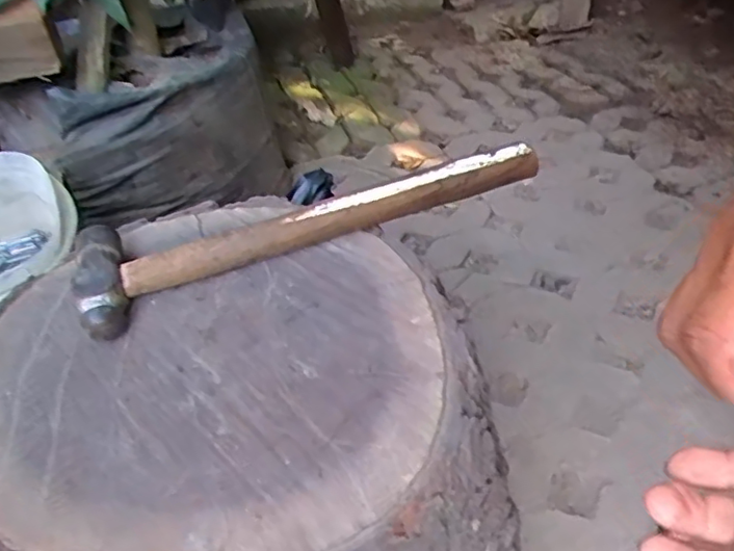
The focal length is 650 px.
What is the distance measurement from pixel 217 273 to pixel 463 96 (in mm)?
1123

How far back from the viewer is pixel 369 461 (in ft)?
0.931

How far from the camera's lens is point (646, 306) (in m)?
0.877

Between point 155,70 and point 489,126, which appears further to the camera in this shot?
point 489,126

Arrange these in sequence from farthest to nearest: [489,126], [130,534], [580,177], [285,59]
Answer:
[285,59] > [489,126] > [580,177] > [130,534]

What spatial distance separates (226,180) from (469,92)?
0.679m

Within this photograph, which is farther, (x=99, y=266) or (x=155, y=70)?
(x=155, y=70)

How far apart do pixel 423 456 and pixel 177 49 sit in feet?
2.763

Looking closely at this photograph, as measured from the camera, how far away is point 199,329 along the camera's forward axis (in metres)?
0.350

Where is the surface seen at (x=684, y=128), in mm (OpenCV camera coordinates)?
(596, -276, 1211)

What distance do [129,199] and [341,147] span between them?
47.0 cm

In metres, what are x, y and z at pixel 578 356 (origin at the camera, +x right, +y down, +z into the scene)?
(0.266, 0.101, 0.812)

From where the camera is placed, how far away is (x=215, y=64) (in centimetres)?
90.4

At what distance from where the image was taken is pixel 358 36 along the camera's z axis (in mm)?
1716

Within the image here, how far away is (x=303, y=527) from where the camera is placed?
0.863ft

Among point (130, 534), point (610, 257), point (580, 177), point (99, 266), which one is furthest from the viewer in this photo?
point (580, 177)

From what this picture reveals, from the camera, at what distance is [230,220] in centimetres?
42.5

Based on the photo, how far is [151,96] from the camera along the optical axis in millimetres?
800

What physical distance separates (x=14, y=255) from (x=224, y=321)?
29.6 cm

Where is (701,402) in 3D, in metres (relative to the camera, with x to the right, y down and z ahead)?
(0.380, 0.145, 0.733)

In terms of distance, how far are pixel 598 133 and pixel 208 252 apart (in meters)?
1.057

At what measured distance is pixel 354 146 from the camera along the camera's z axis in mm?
1227

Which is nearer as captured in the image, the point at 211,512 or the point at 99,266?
the point at 211,512
